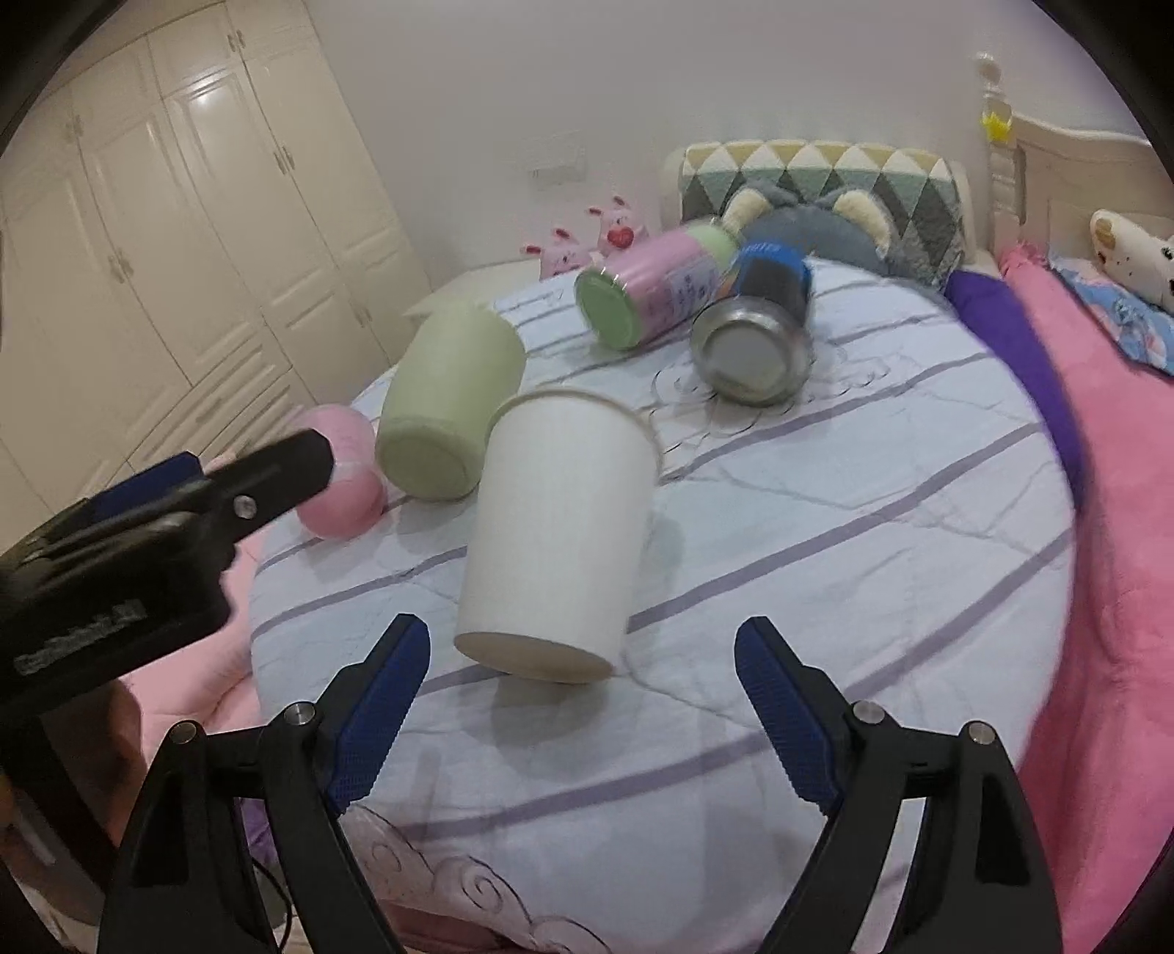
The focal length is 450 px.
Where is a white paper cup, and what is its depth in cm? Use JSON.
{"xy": [572, 465], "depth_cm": 14.3}
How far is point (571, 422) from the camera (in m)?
0.149
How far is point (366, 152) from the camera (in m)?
1.391
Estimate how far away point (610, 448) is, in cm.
14.9
